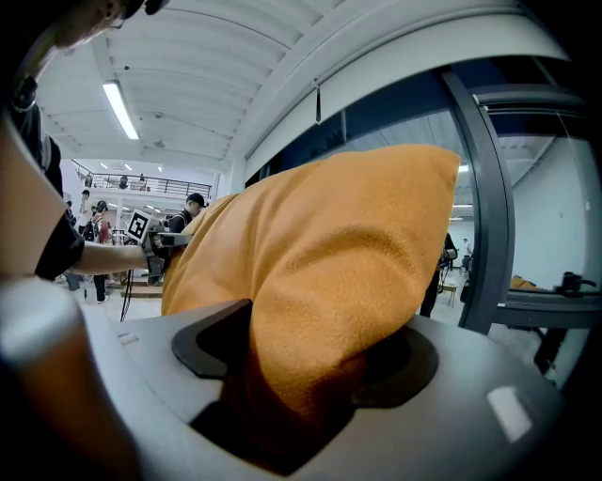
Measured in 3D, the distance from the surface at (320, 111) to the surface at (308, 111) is 14.1 cm.
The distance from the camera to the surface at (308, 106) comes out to 91.9 cm.
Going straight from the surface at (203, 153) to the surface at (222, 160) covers 44.7 cm.
